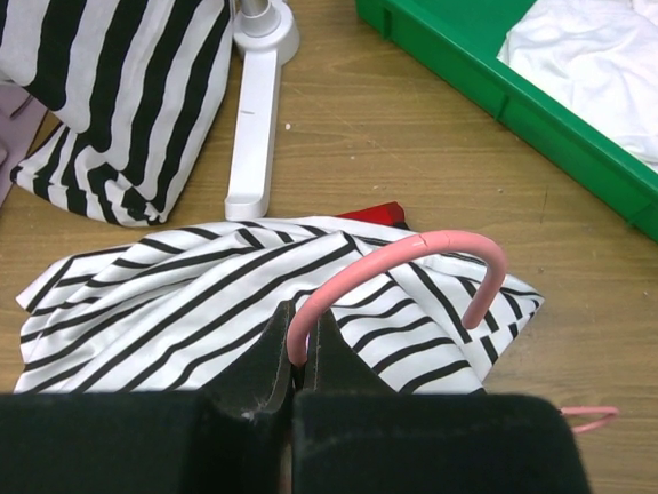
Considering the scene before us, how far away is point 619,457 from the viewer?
286mm

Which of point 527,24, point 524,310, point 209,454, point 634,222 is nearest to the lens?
point 209,454

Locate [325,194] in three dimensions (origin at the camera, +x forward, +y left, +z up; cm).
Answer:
(36.6, 0.3, 4.2)

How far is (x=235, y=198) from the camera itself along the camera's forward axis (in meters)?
0.35

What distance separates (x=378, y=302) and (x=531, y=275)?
13.4cm

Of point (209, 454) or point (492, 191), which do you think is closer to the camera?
point (209, 454)

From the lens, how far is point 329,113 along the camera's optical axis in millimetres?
390

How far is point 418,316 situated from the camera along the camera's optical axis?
259 mm

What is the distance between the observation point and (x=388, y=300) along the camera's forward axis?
26.9 cm

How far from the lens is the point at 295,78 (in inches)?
15.98

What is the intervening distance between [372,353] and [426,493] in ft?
0.71

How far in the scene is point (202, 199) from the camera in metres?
0.38

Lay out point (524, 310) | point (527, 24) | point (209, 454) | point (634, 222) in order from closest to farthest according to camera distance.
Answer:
point (209, 454) → point (524, 310) → point (634, 222) → point (527, 24)

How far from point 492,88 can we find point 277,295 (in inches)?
8.85

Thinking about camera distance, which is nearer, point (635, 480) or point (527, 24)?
point (635, 480)

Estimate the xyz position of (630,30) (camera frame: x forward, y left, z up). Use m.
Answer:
(0.359, -0.240, 0.173)

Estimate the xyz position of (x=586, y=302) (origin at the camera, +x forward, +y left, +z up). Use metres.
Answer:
(0.318, -0.184, -0.040)

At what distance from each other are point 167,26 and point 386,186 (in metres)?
0.20

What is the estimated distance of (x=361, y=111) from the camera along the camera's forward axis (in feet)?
1.27

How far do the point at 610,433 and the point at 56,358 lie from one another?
0.37 m

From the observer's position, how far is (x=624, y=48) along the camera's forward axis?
35.4 cm

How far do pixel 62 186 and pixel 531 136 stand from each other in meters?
0.39
